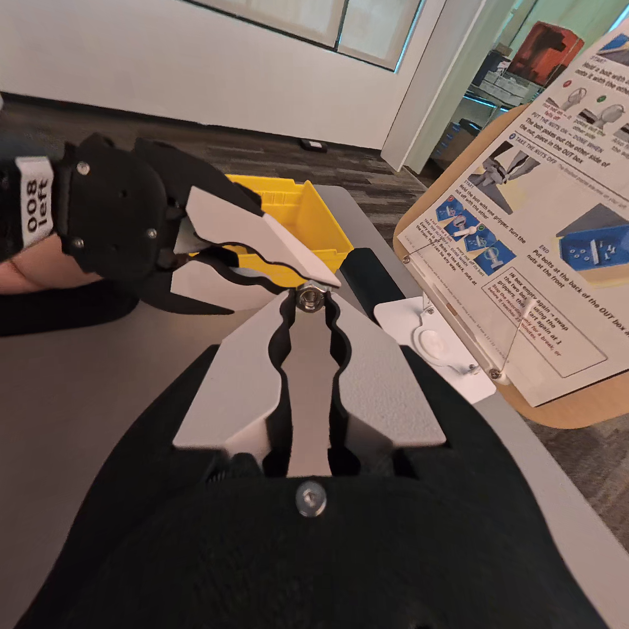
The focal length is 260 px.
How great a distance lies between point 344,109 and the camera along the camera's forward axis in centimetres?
274.6

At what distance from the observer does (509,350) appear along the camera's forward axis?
0.302m

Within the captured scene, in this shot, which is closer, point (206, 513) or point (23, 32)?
point (206, 513)

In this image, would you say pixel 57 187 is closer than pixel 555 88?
Yes

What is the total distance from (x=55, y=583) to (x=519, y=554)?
3.07 inches

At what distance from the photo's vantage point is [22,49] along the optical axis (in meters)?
1.682

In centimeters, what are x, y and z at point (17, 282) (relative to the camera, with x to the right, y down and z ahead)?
(-34.4, -3.7, 30.5)

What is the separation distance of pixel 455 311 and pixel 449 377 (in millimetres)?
167

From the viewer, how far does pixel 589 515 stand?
38.1 centimetres

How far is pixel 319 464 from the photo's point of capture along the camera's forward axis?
326 mm

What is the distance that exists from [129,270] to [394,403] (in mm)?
163

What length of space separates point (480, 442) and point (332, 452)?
0.307m

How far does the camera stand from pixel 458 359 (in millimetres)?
488

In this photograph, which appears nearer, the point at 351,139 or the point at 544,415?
the point at 544,415

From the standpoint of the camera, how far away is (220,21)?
193.5cm

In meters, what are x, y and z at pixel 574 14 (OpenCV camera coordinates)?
(2.941, -3.385, 2.981)

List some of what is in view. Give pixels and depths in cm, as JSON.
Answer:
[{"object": "nut", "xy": [307, 299], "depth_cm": 15.0}]

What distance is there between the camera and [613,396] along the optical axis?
0.821ft
